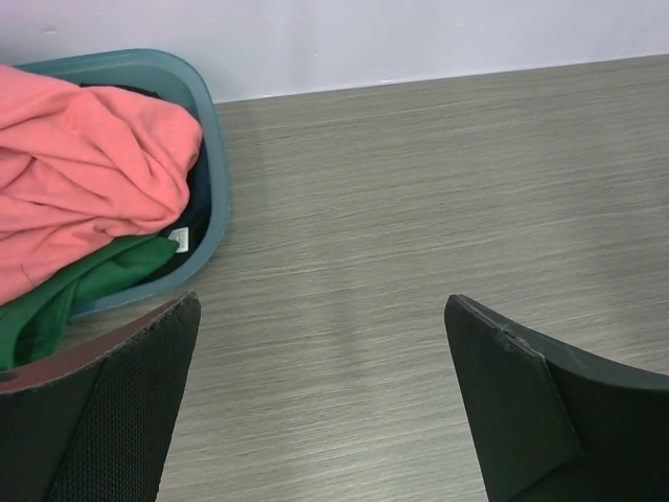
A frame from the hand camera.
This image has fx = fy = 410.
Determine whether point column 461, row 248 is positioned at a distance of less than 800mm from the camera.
yep
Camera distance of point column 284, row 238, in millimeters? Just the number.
409
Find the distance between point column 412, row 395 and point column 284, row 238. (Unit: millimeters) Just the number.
189
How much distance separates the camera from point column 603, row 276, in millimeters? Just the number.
403
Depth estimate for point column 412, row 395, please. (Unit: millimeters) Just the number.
360
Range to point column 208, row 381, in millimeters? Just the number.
360
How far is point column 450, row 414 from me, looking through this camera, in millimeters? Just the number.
355
